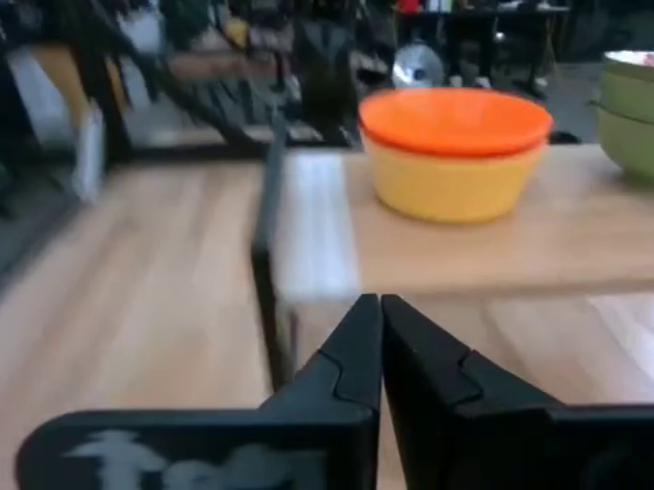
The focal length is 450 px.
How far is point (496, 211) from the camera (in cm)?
27.7
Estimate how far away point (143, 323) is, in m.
0.42
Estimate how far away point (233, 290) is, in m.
0.46
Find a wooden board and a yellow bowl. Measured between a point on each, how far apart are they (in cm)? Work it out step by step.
Wooden board: pixel (598, 236), depth ≈ 26.6 cm
Yellow bowl: pixel (447, 189), depth ≈ 25.9 cm
Offset across the image ≈ 9.7 cm
Depth offset = 26.6 − 25.9 = 0.7 cm
Straight-line distance = √(offset across the image² + depth offset²) = √(9.7² + 0.7²) = 9.7 cm
